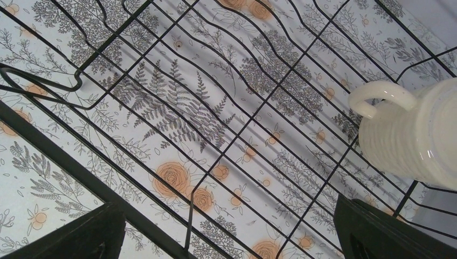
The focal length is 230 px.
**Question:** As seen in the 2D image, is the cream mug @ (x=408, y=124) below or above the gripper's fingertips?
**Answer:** above

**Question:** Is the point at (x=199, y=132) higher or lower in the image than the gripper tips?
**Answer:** higher

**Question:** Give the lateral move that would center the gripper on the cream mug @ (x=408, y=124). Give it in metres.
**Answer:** 0.157 right

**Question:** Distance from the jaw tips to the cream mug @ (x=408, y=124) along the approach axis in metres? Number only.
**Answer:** 0.122

